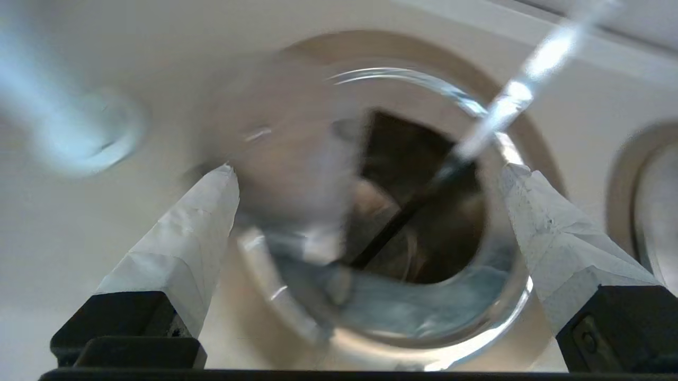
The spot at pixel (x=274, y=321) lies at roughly 9.2 in from the camera.
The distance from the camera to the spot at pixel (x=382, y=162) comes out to 11.7 in.
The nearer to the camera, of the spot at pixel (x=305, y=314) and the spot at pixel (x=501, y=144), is the spot at pixel (x=305, y=314).
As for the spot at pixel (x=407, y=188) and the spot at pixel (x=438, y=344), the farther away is the spot at pixel (x=407, y=188).
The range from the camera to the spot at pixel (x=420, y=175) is 11.9 in.
